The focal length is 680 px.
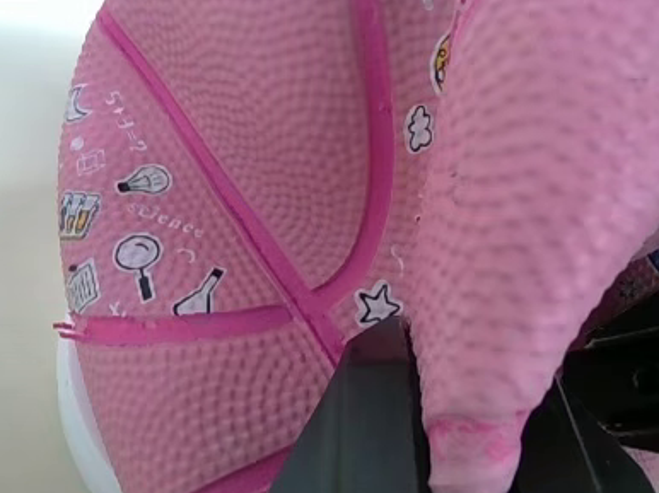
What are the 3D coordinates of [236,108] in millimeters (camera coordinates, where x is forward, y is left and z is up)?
(118, 16, 24)

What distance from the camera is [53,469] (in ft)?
0.45

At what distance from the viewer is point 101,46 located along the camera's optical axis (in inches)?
5.47

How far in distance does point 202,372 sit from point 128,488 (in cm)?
2.4

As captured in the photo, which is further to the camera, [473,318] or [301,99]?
[301,99]

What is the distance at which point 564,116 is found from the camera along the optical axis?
0.190ft

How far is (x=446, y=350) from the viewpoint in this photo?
61mm

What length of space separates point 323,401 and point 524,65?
38mm

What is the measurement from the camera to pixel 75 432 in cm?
14.1

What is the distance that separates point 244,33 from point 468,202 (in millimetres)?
65

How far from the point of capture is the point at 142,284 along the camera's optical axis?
112 millimetres

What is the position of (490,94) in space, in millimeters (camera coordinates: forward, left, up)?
(62, -15, 14)

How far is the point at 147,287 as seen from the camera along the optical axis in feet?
0.37

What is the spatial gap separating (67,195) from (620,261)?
0.10 m

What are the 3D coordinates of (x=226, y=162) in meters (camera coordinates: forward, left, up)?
(0.121, 0.018, 0.015)

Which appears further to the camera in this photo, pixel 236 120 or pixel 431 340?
pixel 236 120

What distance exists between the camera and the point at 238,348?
4.06 inches

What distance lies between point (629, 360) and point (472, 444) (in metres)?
0.08

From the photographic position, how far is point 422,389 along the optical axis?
65 millimetres
